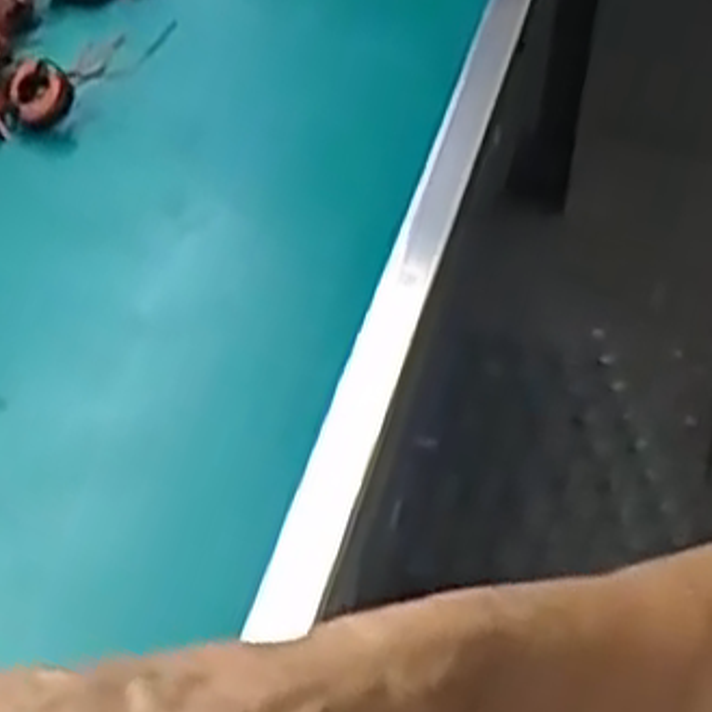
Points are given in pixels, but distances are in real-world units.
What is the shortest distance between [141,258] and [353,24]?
0.21 m

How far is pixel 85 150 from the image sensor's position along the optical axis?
57.2cm

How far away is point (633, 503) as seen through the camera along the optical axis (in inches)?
44.41

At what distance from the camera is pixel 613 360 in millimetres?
1227

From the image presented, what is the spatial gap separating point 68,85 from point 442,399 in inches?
22.56

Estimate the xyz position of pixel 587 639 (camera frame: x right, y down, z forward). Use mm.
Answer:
(51, 62, 325)

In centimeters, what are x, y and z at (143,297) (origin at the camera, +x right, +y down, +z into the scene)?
(-7.5, -2.1, 51.8)

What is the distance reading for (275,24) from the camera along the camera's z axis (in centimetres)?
64.5

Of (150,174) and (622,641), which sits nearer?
(622,641)

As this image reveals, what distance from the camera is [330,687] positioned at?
0.902ft

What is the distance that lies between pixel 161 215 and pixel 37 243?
5.0 cm

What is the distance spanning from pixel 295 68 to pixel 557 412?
0.57 m

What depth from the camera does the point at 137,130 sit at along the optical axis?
0.57 m

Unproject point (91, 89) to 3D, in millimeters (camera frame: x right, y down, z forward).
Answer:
(-106, -107, 587)

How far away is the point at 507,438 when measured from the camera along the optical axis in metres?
1.12

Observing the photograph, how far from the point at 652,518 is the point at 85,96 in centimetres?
67.6

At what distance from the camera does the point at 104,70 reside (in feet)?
1.94

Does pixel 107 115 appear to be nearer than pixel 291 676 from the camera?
No

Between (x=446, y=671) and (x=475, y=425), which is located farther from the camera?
(x=475, y=425)

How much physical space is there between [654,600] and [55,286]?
0.829 ft

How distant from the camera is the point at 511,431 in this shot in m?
1.12

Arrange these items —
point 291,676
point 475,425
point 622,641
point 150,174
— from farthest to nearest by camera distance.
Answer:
point 475,425
point 150,174
point 622,641
point 291,676

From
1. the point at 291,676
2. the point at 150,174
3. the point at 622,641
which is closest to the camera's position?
the point at 291,676
